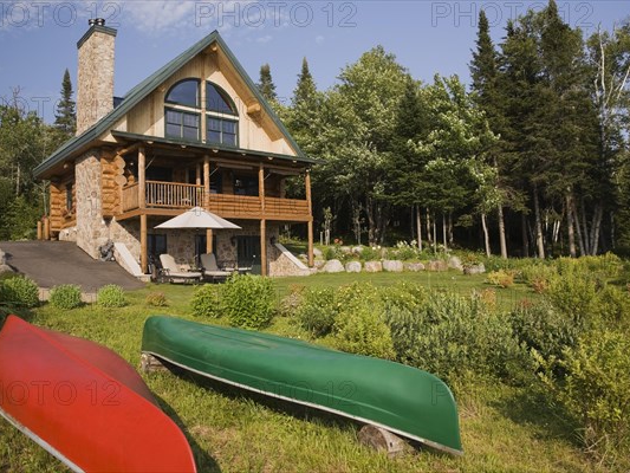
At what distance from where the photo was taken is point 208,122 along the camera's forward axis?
2196 cm

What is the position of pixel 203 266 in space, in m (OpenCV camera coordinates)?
(-4.04, 1.10, 17.17)

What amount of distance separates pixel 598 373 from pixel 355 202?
1341 inches

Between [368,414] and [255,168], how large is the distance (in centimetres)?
2004

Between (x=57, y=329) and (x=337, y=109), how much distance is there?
29.2 meters

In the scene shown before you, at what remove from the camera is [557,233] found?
43.7 meters

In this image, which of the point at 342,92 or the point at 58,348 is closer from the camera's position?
the point at 58,348

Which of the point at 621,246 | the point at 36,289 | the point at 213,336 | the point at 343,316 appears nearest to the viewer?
the point at 213,336

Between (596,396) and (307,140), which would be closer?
(596,396)

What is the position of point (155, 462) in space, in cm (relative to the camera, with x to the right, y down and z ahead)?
(-101, 143, 297)

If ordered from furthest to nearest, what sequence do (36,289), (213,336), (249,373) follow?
(36,289)
(213,336)
(249,373)

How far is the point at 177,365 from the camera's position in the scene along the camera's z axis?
5798mm

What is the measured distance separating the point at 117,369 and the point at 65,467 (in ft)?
2.73

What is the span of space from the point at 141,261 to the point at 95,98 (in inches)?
314

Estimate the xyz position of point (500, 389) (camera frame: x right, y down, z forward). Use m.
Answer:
(2.27, 1.87, 5.80)

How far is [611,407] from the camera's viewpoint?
386 cm

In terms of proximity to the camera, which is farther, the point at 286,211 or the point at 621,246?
the point at 621,246

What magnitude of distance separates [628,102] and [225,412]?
123 feet

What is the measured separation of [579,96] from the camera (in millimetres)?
30901

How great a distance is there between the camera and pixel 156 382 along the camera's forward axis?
584cm

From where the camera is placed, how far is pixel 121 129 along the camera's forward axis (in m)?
18.7

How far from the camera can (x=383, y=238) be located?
3677 centimetres

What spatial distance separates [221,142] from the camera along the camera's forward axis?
2226 cm
